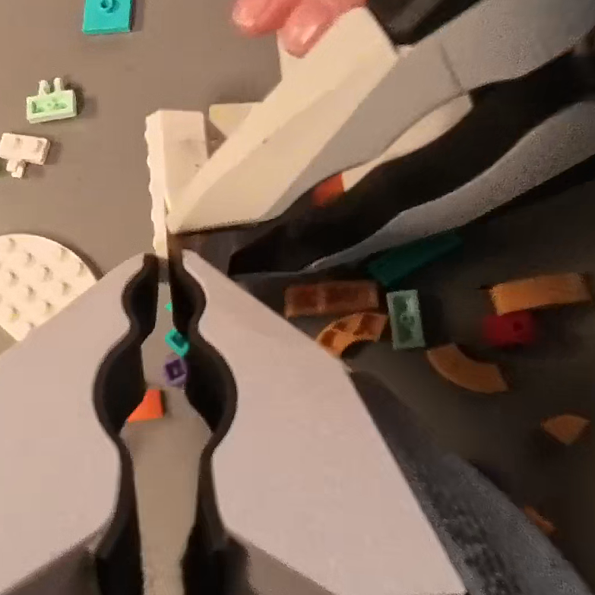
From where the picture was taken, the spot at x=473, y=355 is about 18.1 centimeters away.
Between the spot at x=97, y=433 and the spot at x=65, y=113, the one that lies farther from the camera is the spot at x=65, y=113.
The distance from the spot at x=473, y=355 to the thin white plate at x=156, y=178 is 9.9 centimeters.
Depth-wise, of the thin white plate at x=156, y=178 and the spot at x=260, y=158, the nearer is the spot at x=260, y=158.
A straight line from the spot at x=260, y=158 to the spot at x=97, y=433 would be 7.3 centimeters long.
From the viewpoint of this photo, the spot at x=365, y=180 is 16.5 centimeters away.
